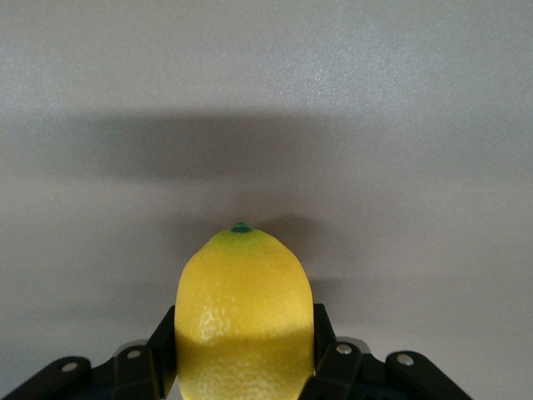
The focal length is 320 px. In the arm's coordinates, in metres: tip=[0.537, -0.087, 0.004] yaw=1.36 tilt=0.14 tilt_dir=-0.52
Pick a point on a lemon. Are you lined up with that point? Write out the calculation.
Lemon: pixel (242, 317)
Spot straight below the gripper: (250, 300)
Offset right in the picture: about 0.003 m
Offset up in the picture: about 0.027 m (as if seen from straight overhead; perspective puts the point's pixel below the landing spot)
Picture right, in the arm's axes = (cos(yaw), sin(yaw)) = (cos(1.36), sin(1.36)) = (0.209, 0.978)
Picture up, in the arm's axes = (-sin(yaw), cos(yaw)) = (-0.978, 0.209)
Move = offset right * picture right + offset up * picture up = 0.003 * (0.209, 0.978) + 0.027 * (-0.978, 0.209) = (-0.026, 0.009) m
Target = tip + move = (0.537, -0.087) + (-0.026, 0.009) = (0.511, -0.078) m
Distance to move = sqrt((-0.026)^2 + 0.009^2) = 0.028 m
Lined up (within 0.02 m)? 0.028 >= 0.02, so no
